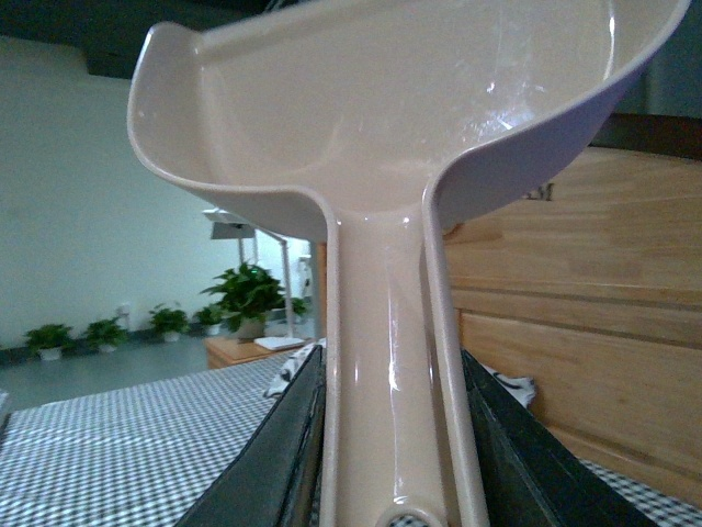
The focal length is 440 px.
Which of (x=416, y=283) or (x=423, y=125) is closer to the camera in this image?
(x=416, y=283)

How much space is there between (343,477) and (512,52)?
18.5 centimetres

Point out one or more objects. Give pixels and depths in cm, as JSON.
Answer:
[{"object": "pale pink dustpan", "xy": [384, 99], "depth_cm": 20.6}]

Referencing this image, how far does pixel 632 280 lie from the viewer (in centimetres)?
68.5

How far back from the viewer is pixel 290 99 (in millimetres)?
225

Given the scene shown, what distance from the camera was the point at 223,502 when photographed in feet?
0.196

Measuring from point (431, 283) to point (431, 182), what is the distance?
2.7cm

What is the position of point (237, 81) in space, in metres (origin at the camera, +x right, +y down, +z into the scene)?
(-0.061, -0.101, 0.236)

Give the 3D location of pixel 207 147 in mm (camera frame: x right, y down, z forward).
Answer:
(-73, -62, 223)

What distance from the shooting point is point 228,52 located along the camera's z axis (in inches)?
9.42

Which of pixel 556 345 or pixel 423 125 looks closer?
pixel 423 125

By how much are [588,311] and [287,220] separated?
2.468 feet

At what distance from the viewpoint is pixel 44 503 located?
75.1 cm

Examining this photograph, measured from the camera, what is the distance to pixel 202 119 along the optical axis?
22.8cm

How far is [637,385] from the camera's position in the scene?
2.254ft

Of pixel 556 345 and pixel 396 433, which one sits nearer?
pixel 396 433

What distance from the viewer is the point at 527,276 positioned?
836mm

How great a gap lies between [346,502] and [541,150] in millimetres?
98
